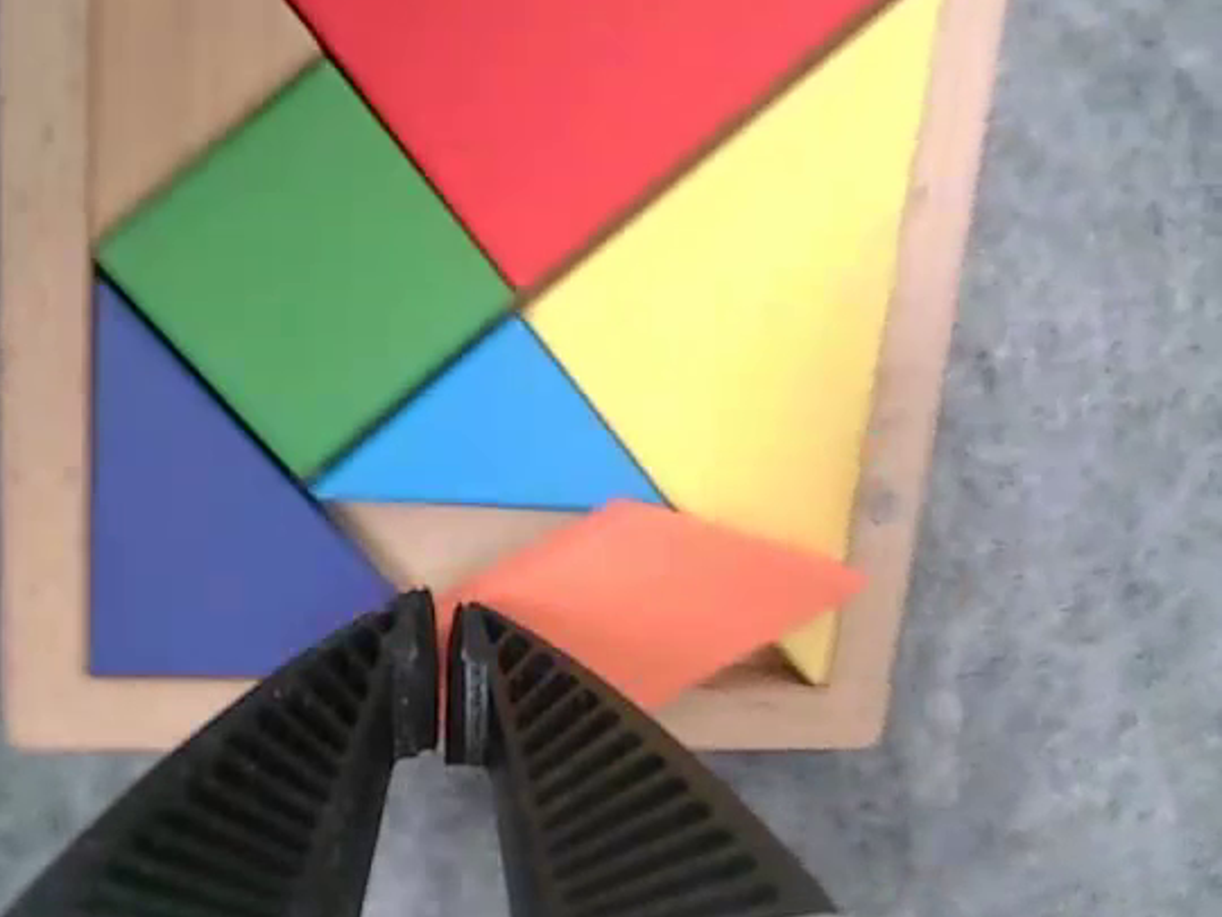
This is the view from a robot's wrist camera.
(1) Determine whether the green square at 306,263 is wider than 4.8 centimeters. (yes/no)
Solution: No
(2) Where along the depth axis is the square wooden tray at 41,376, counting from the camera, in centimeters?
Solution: About 11.9 centimeters
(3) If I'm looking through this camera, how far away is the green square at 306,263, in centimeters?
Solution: About 12.1 centimeters
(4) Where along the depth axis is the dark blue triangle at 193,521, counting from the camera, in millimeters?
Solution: About 126 millimeters
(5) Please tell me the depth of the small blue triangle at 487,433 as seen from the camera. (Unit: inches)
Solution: About 5.1 inches
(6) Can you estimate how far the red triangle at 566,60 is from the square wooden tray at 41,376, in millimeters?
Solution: About 72 millimeters
